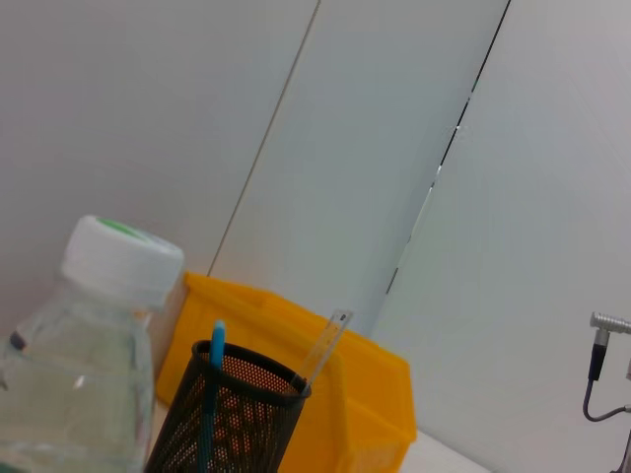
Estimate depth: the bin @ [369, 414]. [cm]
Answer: About 56.6 cm.
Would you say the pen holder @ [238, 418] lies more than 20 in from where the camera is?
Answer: no
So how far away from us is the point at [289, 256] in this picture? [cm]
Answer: I'd say 68.3 cm.
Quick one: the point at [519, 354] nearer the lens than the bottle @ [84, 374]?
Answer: no
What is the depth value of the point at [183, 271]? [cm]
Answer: Roughly 55.3 cm from the viewpoint.
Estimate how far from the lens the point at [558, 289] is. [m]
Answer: Somewhere near 0.808 m.
